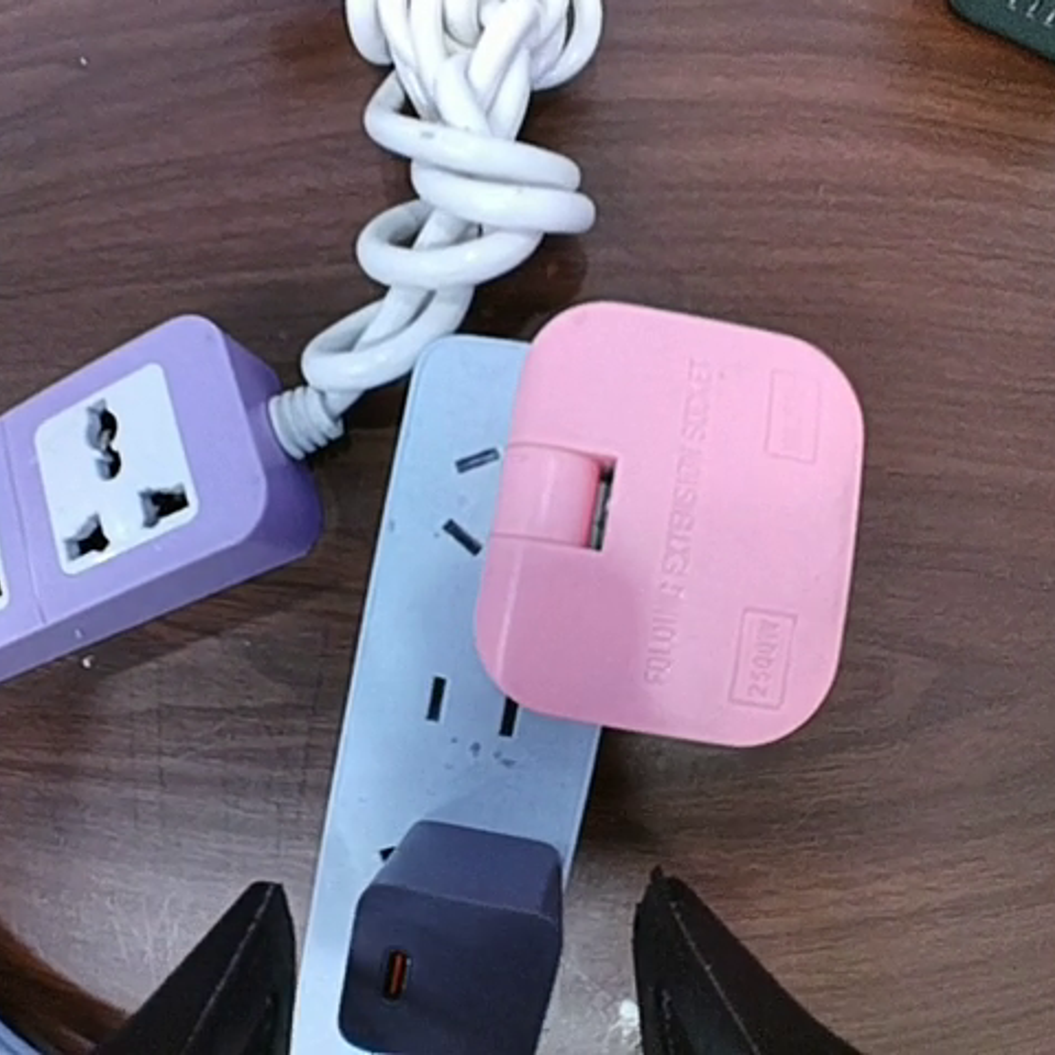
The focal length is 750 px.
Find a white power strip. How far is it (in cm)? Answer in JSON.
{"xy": [434, 746], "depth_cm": 12.6}
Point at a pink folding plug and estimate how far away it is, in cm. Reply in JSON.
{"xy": [669, 576], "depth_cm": 10.7}
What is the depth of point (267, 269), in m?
0.173
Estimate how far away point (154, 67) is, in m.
0.191
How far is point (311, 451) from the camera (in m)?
0.165
